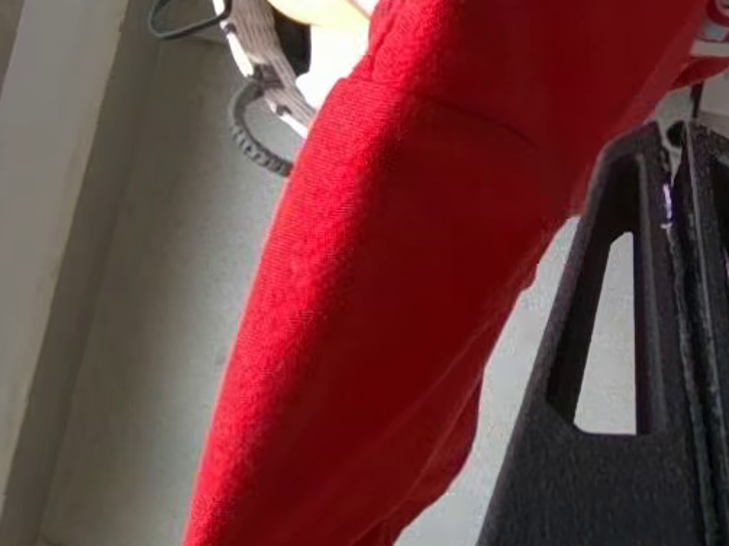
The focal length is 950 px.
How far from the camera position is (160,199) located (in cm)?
116.5

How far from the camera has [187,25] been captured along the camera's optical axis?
44.19 inches

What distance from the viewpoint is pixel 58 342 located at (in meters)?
1.13

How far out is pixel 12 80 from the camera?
94.0cm

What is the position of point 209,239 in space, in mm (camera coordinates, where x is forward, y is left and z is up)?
(1147, 168, 41)

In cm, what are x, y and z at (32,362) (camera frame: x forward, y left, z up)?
(111.0, 33.7, -9.1)

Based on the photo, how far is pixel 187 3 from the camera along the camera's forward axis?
3.701ft

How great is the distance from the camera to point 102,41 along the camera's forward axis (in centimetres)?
103.8

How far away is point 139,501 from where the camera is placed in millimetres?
1199

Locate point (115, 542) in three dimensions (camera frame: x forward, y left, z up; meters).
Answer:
(1.213, 0.275, -0.309)

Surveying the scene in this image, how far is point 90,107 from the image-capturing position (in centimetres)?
105.4

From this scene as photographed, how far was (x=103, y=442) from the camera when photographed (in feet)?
3.97
